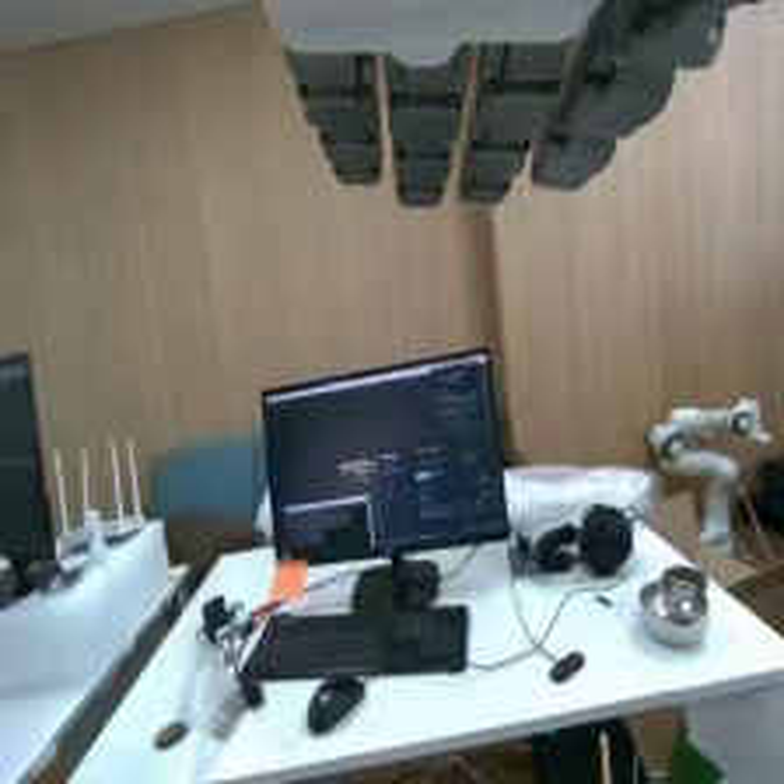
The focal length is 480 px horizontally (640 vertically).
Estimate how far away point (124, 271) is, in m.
2.712
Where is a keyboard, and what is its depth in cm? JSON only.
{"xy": [428, 642], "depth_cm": 91.6}
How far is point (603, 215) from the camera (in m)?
2.581
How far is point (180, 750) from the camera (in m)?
0.786
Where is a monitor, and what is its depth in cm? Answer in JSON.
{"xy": [397, 460], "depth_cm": 109.0}
